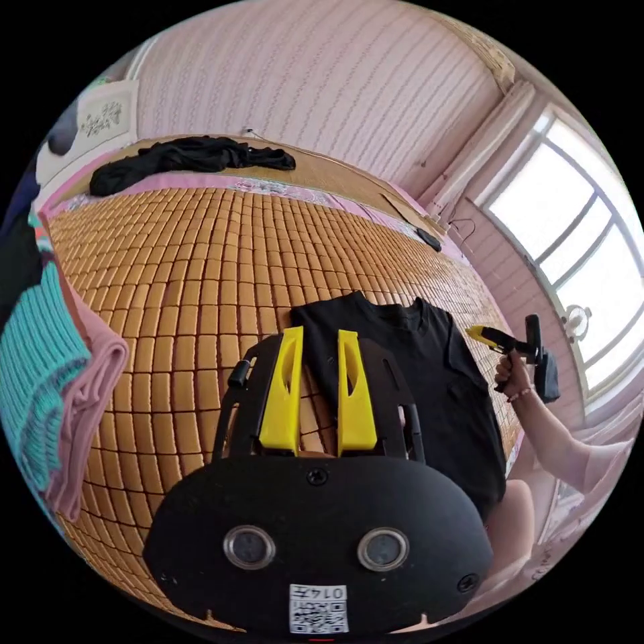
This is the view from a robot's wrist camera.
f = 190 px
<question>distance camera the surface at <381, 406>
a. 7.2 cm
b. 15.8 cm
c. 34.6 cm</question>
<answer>a</answer>
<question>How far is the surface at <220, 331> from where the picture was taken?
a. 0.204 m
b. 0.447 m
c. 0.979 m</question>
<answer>a</answer>
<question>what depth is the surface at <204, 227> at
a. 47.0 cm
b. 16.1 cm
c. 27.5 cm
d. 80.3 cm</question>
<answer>c</answer>
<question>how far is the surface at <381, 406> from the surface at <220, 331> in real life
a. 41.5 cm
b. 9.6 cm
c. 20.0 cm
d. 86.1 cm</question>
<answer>c</answer>
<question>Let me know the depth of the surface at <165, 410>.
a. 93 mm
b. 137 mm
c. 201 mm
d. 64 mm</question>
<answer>b</answer>
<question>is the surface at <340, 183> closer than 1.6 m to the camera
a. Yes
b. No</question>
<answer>a</answer>
